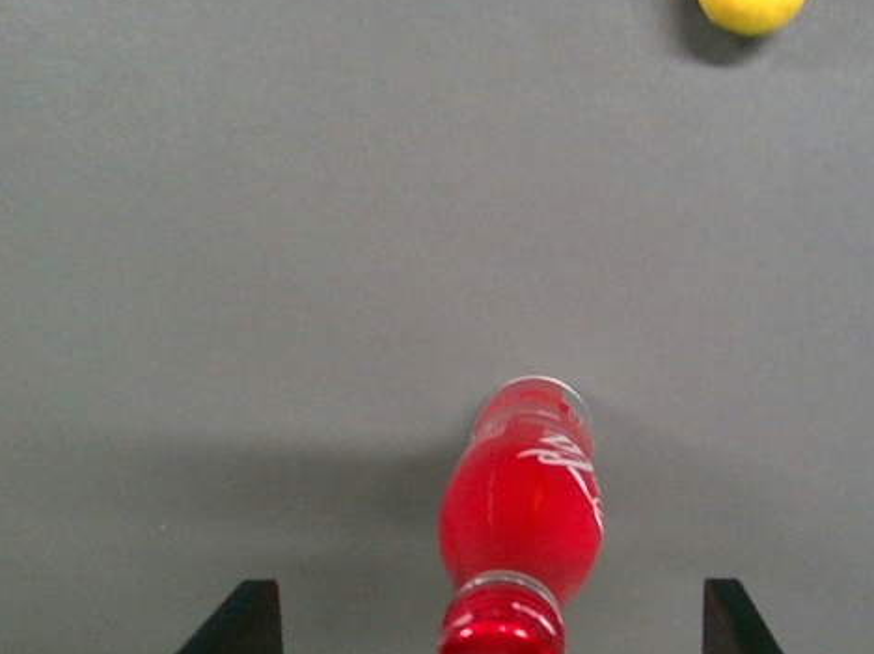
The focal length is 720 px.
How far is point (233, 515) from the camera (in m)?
0.342
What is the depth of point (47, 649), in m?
0.355
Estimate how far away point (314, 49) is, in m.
0.308
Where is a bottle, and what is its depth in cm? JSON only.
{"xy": [522, 509], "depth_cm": 19.1}
